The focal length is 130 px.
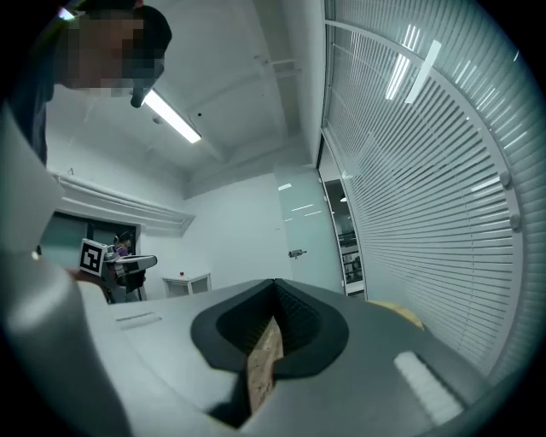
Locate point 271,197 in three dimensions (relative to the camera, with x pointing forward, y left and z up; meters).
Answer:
(2.347, 0.039, 0.346)

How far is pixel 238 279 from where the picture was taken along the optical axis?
2216 mm

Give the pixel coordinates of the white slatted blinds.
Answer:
(426, 171)

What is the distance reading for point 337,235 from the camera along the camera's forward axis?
76.04 inches

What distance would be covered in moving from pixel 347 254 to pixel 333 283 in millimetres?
692

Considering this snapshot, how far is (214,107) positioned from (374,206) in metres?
2.628

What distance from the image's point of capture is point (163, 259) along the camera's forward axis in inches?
83.92

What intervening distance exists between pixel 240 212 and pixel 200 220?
1.029 meters

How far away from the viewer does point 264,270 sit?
2.145m

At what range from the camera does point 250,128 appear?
2.336 metres

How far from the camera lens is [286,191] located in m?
1.731

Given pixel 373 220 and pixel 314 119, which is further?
pixel 314 119

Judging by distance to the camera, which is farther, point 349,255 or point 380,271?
point 349,255

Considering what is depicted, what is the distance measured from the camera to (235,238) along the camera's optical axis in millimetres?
2374

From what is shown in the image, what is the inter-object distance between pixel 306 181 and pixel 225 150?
2.088 m

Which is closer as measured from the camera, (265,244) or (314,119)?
(314,119)

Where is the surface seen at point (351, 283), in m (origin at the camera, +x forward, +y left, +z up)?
(2.050, -1.470, -1.270)

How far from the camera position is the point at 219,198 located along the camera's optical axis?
2625 millimetres
